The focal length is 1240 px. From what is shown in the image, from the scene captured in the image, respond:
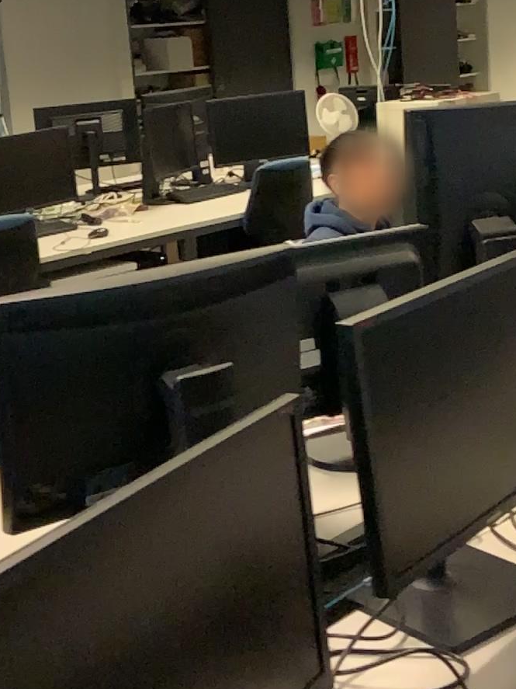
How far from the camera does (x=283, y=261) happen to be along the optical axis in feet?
7.32

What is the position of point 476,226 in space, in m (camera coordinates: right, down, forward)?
(0.49, -0.26, 2.74)

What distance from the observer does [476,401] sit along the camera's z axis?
1795 mm

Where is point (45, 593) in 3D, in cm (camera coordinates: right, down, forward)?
(-19, 22, 116)

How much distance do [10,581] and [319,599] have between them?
593 millimetres

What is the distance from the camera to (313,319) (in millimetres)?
2386

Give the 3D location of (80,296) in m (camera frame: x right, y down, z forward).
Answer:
(-0.27, -0.07, 1.86)

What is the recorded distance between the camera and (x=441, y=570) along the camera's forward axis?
6.24ft

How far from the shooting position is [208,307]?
199cm

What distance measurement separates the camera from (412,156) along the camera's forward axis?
2701mm

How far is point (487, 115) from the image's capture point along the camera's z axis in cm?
278

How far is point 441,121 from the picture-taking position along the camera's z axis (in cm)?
272

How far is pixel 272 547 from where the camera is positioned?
149 cm
